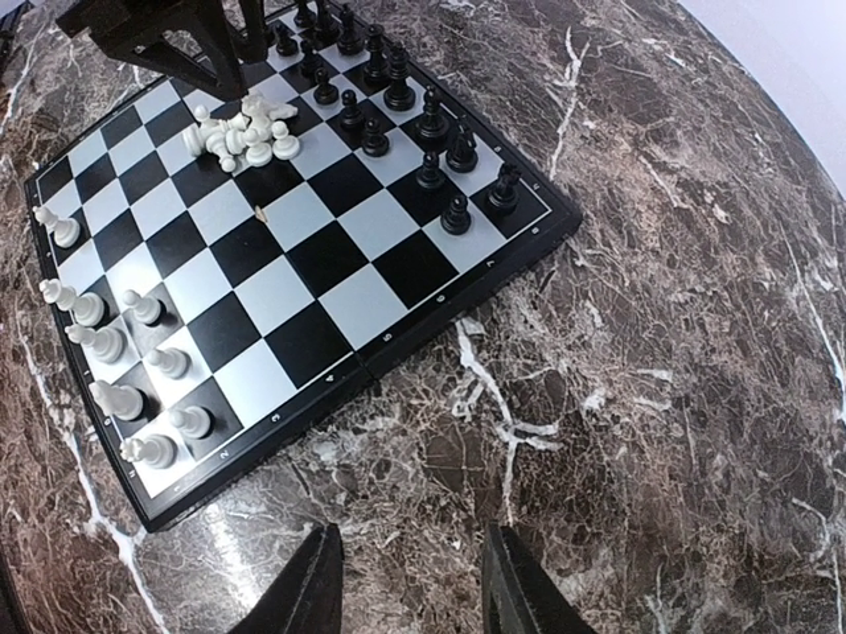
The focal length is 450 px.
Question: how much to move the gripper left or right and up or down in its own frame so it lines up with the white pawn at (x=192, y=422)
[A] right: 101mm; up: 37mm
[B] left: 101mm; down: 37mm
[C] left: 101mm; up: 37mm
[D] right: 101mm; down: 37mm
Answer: B

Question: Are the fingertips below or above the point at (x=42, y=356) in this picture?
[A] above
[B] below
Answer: B

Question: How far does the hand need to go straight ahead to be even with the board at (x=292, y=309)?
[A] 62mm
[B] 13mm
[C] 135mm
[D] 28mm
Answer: C

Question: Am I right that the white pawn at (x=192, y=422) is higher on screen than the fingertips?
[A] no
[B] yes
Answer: B

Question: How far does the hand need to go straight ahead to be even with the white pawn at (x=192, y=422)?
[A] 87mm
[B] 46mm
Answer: A

